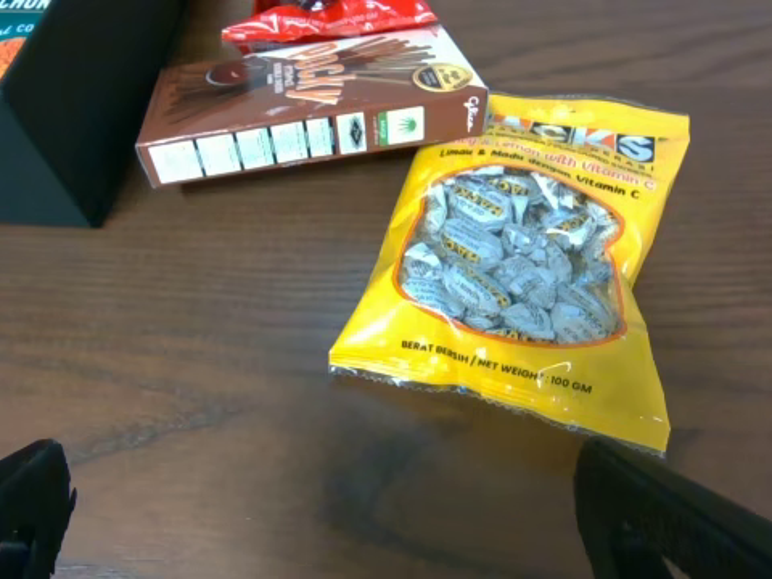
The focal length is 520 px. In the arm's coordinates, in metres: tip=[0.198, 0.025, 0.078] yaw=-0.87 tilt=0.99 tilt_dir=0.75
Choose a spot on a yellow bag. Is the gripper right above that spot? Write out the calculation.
Yellow bag: at (499, 319)
Spot straight below the gripper: (333, 538)
Error right in the image ≈ 0.058 m
Error up in the image ≈ 0.065 m
Image right, in the arm's axes = (cos(yaw), sin(yaw)) = (cos(-0.87), sin(-0.87)) = (0.645, -0.764)
Image up, in the arm's axes = (-sin(yaw), cos(yaw)) = (0.764, 0.645)
Move = error right × image right + error up × image up = 0.058 × (0.645, -0.764) + 0.065 × (0.764, 0.645) = (0.087, -0.002) m
Goal = tip + move = (0.198, 0.025) + (0.087, -0.002) = (0.285, 0.023) m
Distance to move = √(0.087² + (-0.002)²) = 0.087 m
Lined up (within 0.02 m)? 0.087 ≥ 0.02, so no
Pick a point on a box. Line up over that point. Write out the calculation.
Box: at (324, 102)
Spot straight below the gripper: (333, 538)
Error right in the image ≈ -0.001 m
Error up in the image ≈ 0.160 m
Image right, in the arm's axes = (cos(yaw), sin(yaw)) = (cos(-0.87), sin(-0.87)) = (0.645, -0.764)
Image up, in the arm's axes = (-sin(yaw), cos(yaw)) = (0.764, 0.645)
Move = error right × image right + error up × image up = -0.001 × (0.645, -0.764) + 0.160 × (0.764, 0.645) = (0.122, 0.104) m
Goal = tip + move = (0.198, 0.025) + (0.122, 0.104) = (0.320, 0.129) m
Distance to move = √(0.122² + 0.104²) = 0.160 m
Lined up to begin with (within 0.02 m)? 0.160 ≥ 0.02, so no
